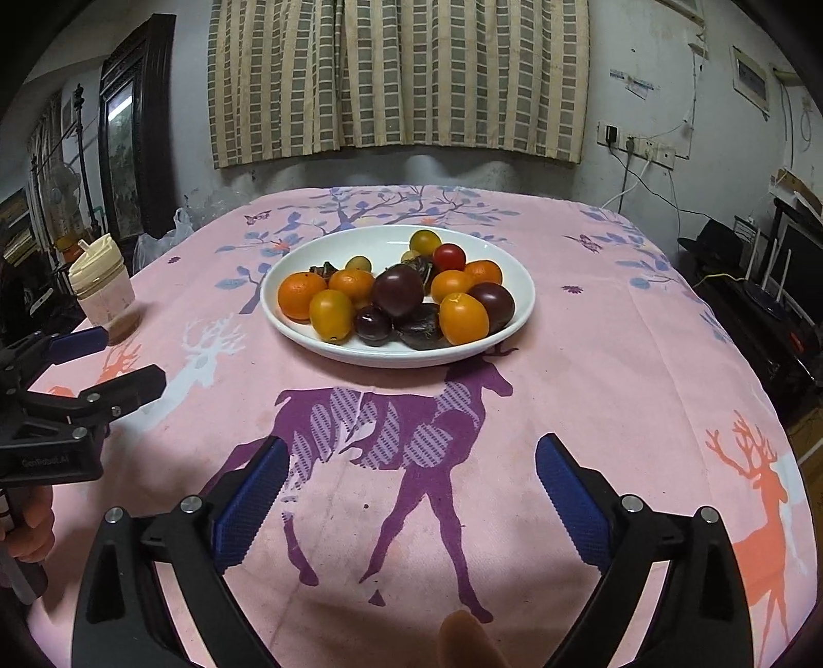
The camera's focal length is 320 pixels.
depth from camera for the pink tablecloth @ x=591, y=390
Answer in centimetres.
That's 21.0 centimetres.
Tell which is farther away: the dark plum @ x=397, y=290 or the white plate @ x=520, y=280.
The farther one is the white plate.
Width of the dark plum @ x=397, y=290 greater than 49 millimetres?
No.
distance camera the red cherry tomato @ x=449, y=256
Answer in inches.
Roughly 11.1 inches.
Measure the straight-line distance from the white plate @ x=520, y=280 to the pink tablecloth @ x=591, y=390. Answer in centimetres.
Approximately 13.2 centimetres.
